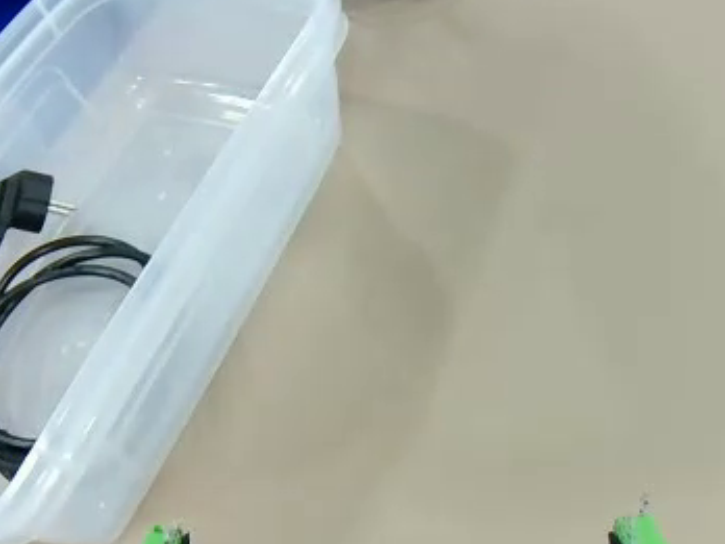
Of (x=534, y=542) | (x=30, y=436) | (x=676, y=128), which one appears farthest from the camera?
(x=676, y=128)

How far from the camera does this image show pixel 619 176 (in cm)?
42.6

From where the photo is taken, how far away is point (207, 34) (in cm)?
44.9

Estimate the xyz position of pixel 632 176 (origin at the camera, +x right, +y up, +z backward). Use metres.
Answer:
(0.158, 0.059, -0.424)

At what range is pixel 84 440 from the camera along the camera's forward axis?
0.277m

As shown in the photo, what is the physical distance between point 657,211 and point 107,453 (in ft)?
1.047

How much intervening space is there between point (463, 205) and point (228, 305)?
146 millimetres

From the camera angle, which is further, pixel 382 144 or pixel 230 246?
pixel 382 144

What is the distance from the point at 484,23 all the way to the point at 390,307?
0.759 feet

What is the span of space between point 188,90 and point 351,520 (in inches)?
11.93

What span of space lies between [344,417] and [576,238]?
0.161 metres

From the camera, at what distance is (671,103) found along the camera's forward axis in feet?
1.469

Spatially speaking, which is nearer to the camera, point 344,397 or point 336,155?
point 344,397

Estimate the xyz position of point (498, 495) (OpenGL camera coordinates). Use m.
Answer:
(0.065, -0.106, -0.344)

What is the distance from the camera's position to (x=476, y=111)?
468mm

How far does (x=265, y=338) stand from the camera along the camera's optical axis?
409 mm

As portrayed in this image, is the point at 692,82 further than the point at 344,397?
Yes

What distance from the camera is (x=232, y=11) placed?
0.424 metres

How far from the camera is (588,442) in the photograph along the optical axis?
349 millimetres

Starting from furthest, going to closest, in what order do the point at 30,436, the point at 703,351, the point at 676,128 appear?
the point at 676,128, the point at 30,436, the point at 703,351

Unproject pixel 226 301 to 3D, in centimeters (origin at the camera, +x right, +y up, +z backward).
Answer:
(-6.9, -1.4, -38.0)

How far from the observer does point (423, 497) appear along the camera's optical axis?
350 millimetres
